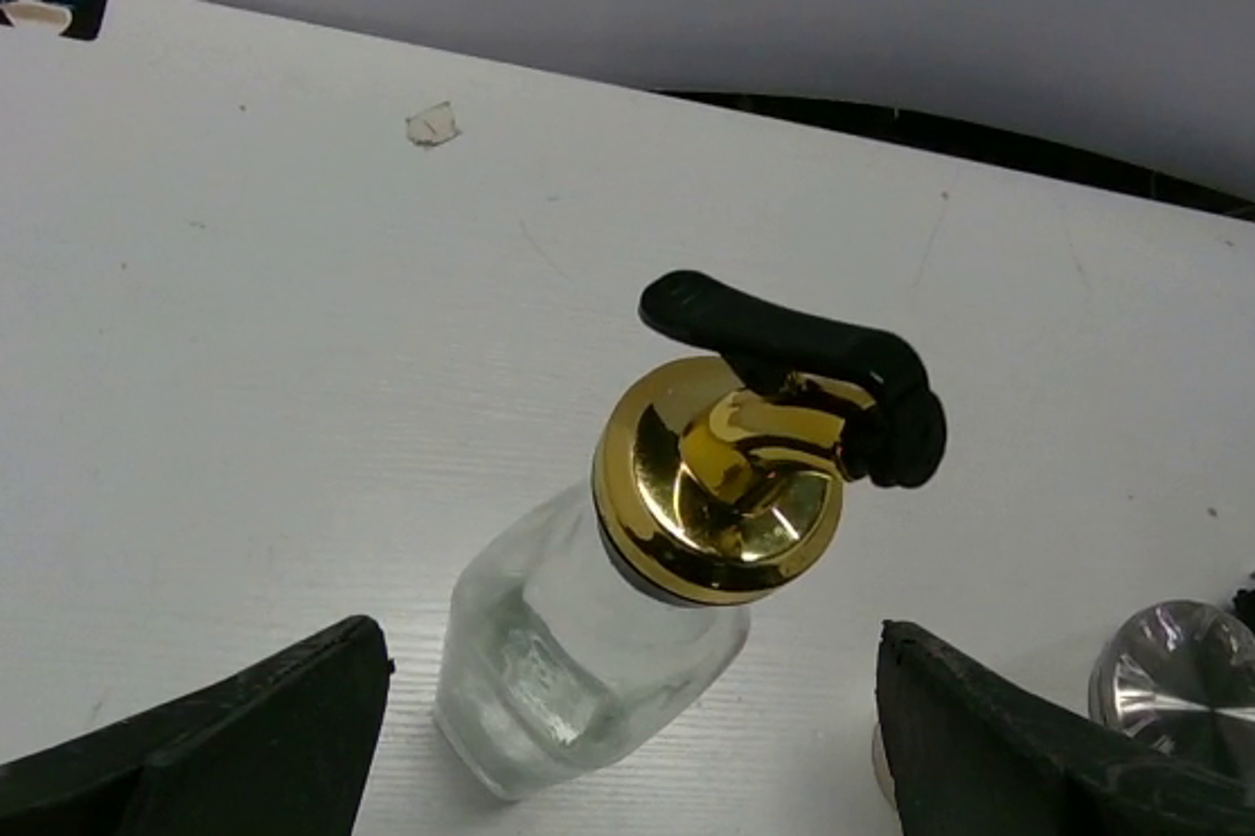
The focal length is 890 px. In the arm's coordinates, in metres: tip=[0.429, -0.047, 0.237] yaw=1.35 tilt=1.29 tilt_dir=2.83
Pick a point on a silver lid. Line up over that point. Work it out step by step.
Silver lid: pixel (1184, 688)
Where the gripper would land: (627, 639)
Offset right in the image ≈ 0.187 m
Offset up in the image ≈ 0.017 m (measured parallel to the ground, though from here the point appears below the landing spot)
Image right, in the arm's axes = (cos(yaw), sin(yaw)) = (cos(1.35), sin(1.35)) = (0.219, 0.976)
Image up, in the arm's axes = (-sin(yaw), cos(yaw)) = (-0.976, 0.219)
Move = offset right × image right + offset up × image up = 0.187 × (0.219, 0.976) + 0.017 × (-0.976, 0.219) = (0.024, 0.186) m
Target = tip + move = (0.429, -0.047) + (0.024, 0.186) = (0.453, 0.139) m
Distance to move = √(0.024² + 0.186²) = 0.188 m
Already lined up (within 0.02 m)? 0.188 ≥ 0.02, so no
